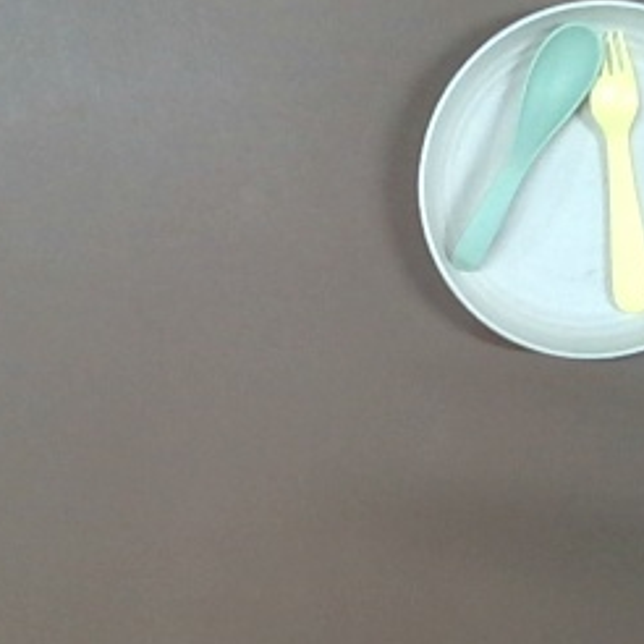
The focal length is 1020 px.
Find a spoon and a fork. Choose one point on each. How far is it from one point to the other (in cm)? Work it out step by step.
Spoon: pixel (564, 71), depth ≈ 56.4 cm
Fork: pixel (616, 103), depth ≈ 56.8 cm
Offset in the image plane ≈ 3.5 cm
Depth offset = 56.8 - 56.4 = 0.4 cm
Straight-line distance = √(offset in the image plane² + depth offset²) = √(3.5² + 0.4²) = 3.5 cm
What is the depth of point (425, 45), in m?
0.581
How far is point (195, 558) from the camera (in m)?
0.633
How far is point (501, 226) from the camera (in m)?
0.587
